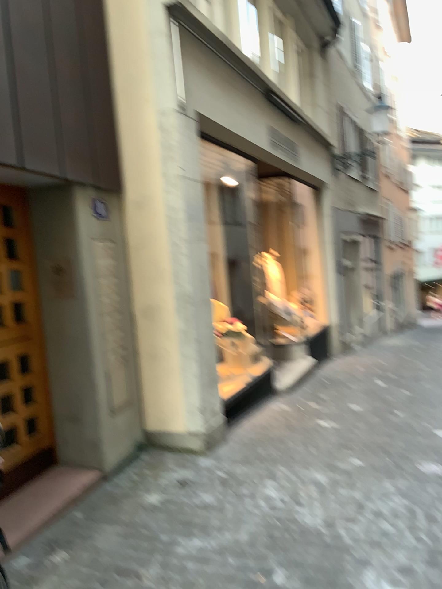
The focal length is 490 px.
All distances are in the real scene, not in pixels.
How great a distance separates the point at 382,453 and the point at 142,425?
6.65 ft

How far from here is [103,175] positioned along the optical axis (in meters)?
3.84

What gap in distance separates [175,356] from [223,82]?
2663mm

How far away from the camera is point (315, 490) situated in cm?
341

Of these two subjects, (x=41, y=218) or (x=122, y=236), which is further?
(x=122, y=236)

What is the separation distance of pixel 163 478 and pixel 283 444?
118 centimetres

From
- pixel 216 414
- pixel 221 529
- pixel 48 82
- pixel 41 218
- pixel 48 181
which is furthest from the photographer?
pixel 216 414

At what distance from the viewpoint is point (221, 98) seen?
4.73 meters

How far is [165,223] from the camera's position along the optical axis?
13.3ft

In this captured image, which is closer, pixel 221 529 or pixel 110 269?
pixel 221 529

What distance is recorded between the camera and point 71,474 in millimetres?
3645

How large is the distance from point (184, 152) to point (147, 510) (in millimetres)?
2701

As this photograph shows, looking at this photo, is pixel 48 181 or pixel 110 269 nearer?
pixel 48 181

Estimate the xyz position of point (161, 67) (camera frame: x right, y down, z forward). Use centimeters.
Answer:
(-48, -180, 394)

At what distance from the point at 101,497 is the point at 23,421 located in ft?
2.53

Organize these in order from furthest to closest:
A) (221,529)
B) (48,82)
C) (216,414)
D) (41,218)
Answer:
(216,414)
(41,218)
(48,82)
(221,529)

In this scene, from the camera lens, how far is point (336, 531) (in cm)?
286

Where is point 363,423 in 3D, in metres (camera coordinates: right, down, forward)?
(1.38, 1.27, 4.79)

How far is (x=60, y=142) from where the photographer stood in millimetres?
3277

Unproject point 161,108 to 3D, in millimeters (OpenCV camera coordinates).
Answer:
(-488, -1485, 3965)

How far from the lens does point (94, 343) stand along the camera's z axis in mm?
3686

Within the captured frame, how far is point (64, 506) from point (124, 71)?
3.34 meters

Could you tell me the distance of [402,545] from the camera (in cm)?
270
